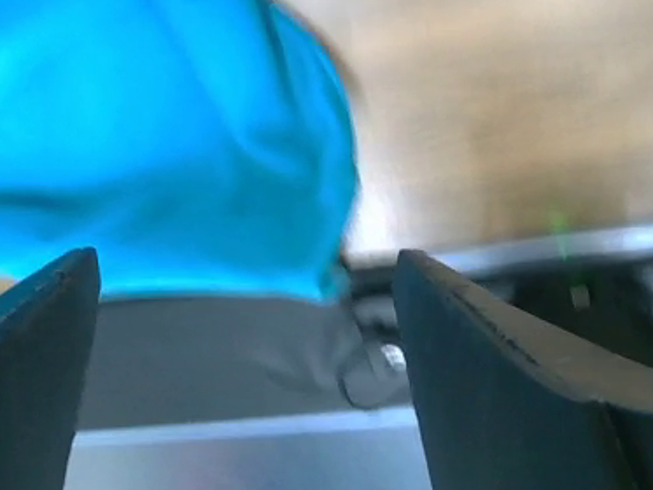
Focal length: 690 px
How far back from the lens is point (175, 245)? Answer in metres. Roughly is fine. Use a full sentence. Point (175, 245) has a depth from the camera of 0.29 meters.
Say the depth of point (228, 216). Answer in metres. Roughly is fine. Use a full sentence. Seen from the camera, point (228, 216) lies at a depth of 0.29 meters.
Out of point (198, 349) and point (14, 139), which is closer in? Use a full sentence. Of point (198, 349) and point (14, 139), the one in front from the camera's view is point (14, 139).
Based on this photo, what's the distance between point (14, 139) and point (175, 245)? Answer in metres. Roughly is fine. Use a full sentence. distance from point (14, 139) to point (175, 245) is roughly 0.09 meters
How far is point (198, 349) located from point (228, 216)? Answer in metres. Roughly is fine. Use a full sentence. The 3D distance between point (198, 349) and point (228, 216) comes to 0.14 meters.
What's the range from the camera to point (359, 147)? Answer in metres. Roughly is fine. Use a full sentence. In camera coordinates, point (359, 147) has a depth of 0.30 meters.
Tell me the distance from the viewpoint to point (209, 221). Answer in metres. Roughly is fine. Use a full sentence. Point (209, 221) has a depth from the camera of 0.29 meters.
